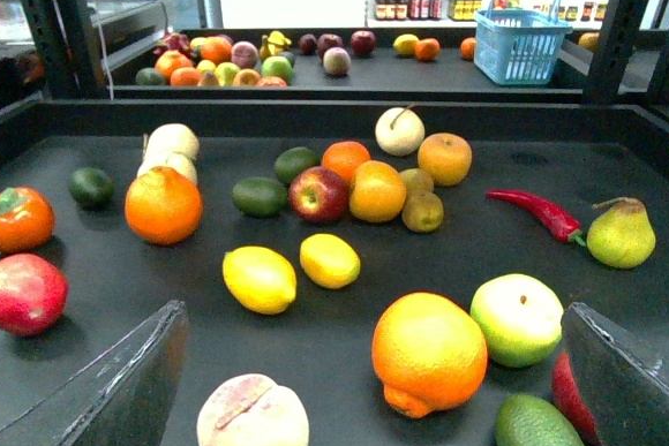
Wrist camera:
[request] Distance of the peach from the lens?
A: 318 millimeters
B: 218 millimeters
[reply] A
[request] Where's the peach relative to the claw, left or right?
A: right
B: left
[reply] B
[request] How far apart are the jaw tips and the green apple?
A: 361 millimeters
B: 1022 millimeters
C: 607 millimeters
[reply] A
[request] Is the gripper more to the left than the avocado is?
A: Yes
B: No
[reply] A
